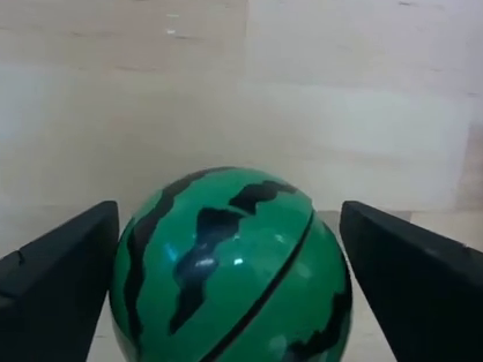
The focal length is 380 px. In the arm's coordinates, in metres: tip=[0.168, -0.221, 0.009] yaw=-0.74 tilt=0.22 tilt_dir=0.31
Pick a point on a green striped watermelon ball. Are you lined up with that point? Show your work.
Green striped watermelon ball: at (230, 270)
Where the gripper would land: (242, 216)
Error right in the image ≈ -0.008 m
Error up in the image ≈ 0.000 m
Image right, in the arm's axes = (cos(yaw), sin(yaw)) = (cos(-0.74), sin(-0.74)) = (0.738, -0.674)
Image up, in the arm's axes = (-sin(yaw), cos(yaw)) = (0.674, 0.738)
Move = error right * image right + error up * image up = -0.008 * (0.738, -0.674) + 0.000 * (0.674, 0.738) = (-0.006, 0.005) m
Target = tip + move = (0.168, -0.221) + (-0.006, 0.005) = (0.162, -0.216) m
Distance to move = sqrt((-0.006)^2 + 0.005^2) = 0.008 m
Lined up (within 0.02 m)? 0.008 < 0.02, so yes
